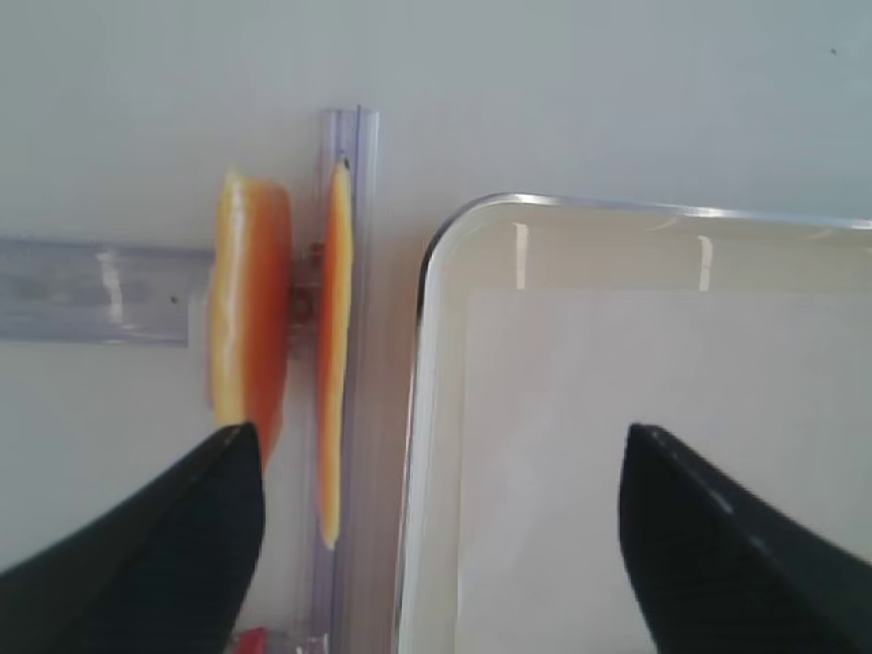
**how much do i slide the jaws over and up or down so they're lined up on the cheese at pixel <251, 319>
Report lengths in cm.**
Left by 4.2 cm and up by 1.2 cm.

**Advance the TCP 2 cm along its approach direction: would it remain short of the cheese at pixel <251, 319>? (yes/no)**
Yes.

